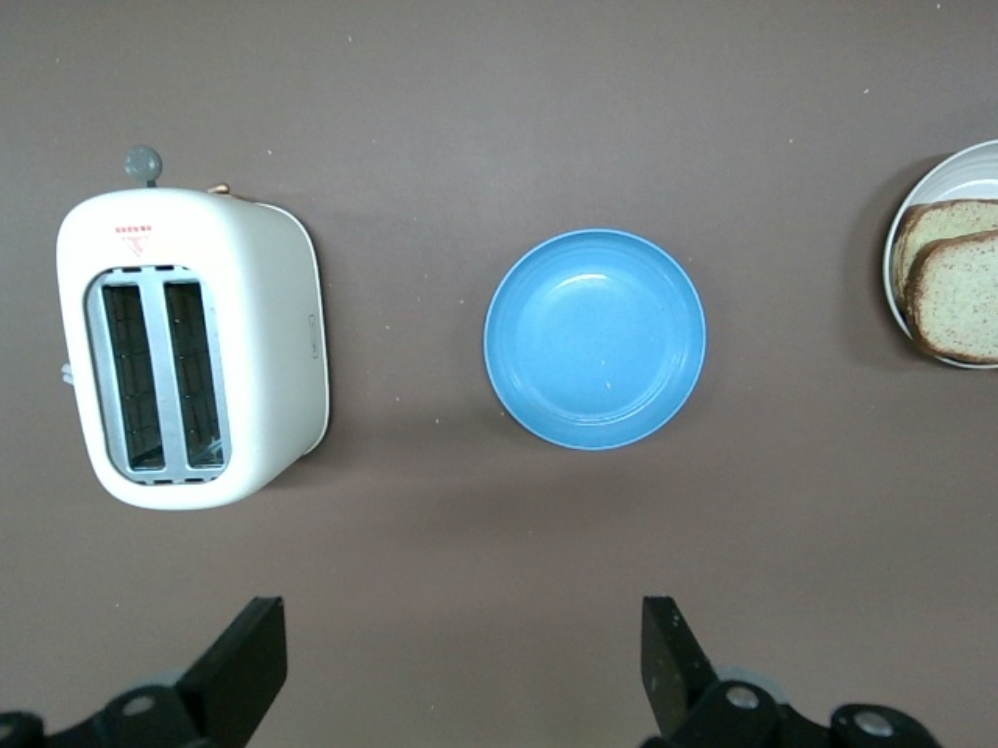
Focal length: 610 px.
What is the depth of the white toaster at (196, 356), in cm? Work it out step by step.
Physical size ≈ 21.3 cm
Opposite edges: (178, 188), (213, 504)
Size in pixels = √((213 - 178)² + (504 - 188)²) = 318 px
Depth = focal length × physical size / size in pixels = 610 × 21.3 / 318 = 40.9 cm
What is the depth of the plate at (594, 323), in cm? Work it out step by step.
Physical size ≈ 19.8 cm
Opposite edges: (484, 339), (705, 339)
Size in pixels = 705 - 484 = 221 px
Depth = focal length × physical size / size in pixels = 610 × 19.8 / 221 = 54.7 cm
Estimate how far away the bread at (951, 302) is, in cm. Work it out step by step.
Physical size ≈ 10.1 cm
Opposite edges: (951, 239), (951, 357)
Size in pixels = 357 - 239 = 118 px
Depth = focal length × physical size / size in pixels = 610 × 10.1 / 118 = 52.2 cm
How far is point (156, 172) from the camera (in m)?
0.404
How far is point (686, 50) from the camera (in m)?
0.519
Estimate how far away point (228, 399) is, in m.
0.404
